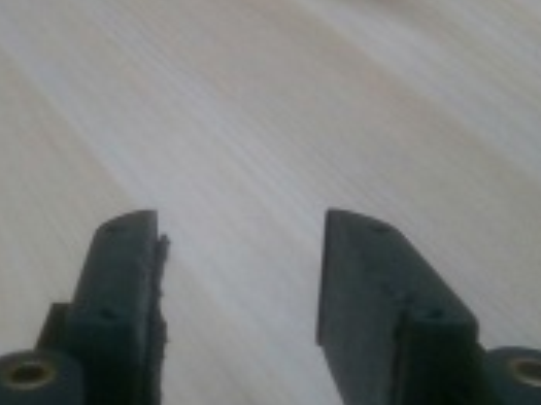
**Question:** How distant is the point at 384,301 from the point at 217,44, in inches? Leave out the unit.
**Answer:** 5.6

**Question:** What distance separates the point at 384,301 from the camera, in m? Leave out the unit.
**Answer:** 0.080

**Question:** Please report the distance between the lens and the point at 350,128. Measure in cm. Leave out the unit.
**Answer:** 18.6

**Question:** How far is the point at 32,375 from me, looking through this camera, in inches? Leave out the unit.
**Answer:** 2.6

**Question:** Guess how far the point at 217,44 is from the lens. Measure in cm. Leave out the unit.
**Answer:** 20.7

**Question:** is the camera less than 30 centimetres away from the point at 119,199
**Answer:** Yes.

